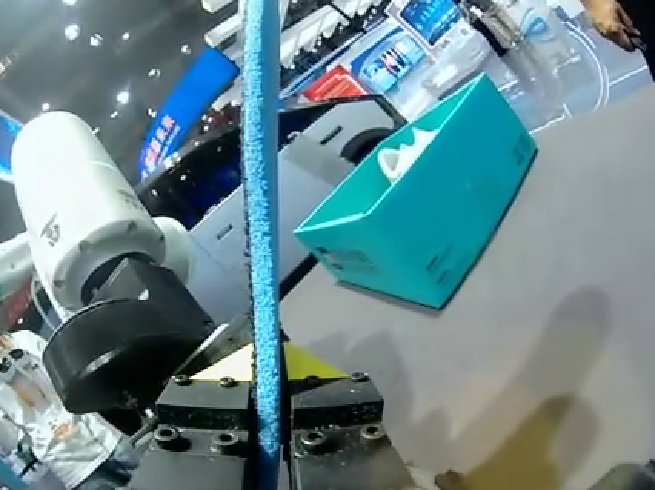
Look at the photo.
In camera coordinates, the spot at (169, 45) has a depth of 4764mm.
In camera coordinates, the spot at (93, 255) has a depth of 162mm.
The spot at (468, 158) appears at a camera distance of 357mm.
